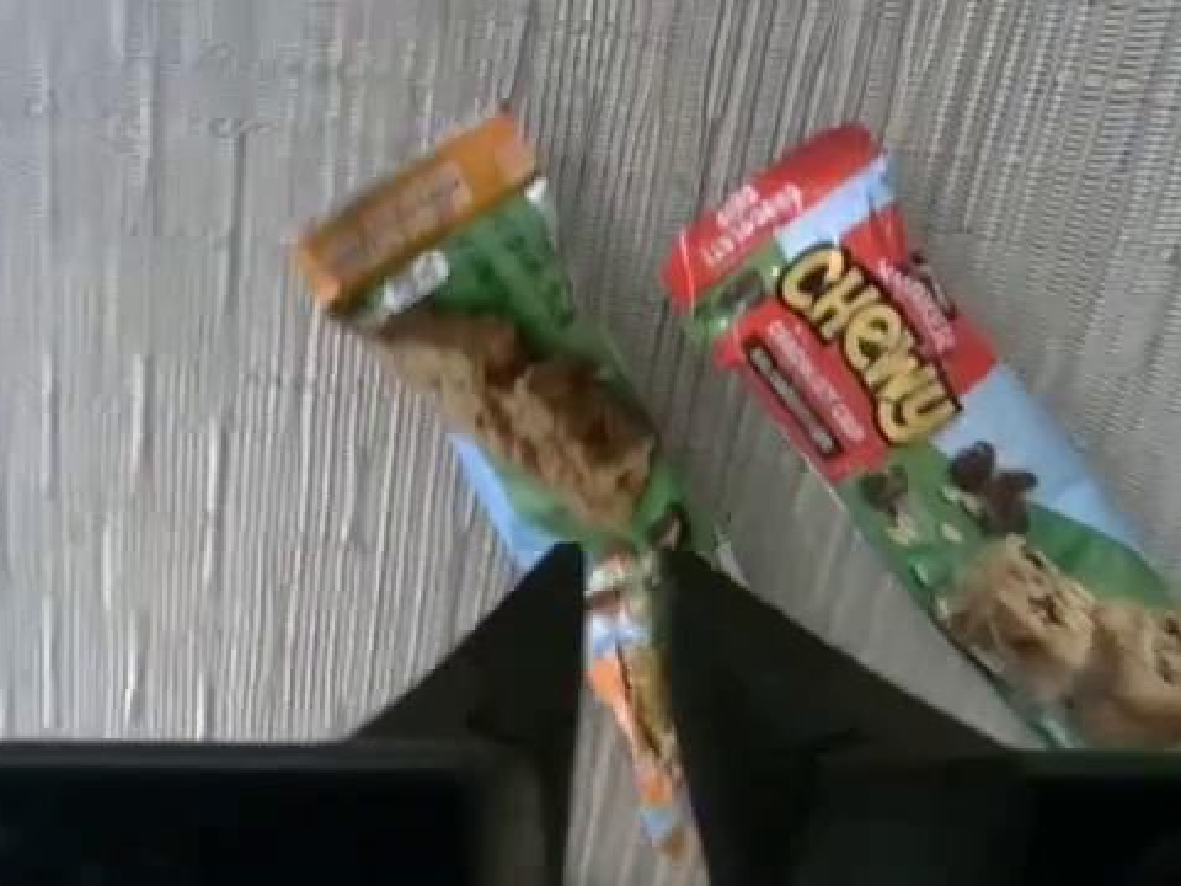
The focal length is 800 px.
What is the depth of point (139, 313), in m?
0.15
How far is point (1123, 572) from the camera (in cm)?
12.7
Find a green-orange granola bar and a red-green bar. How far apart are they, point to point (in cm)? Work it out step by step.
Green-orange granola bar: at (503, 370), depth ≈ 12.1 cm
Red-green bar: at (923, 468), depth ≈ 12.4 cm
Difference in the image plane ≈ 6.7 cm
Depth difference = 12.4 - 12.1 = 0.3 cm
Distance = √(difference in the image plane² + depth difference²) = √(6.7² + 0.3²) = 6.7 cm
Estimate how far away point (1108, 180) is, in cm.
12.8
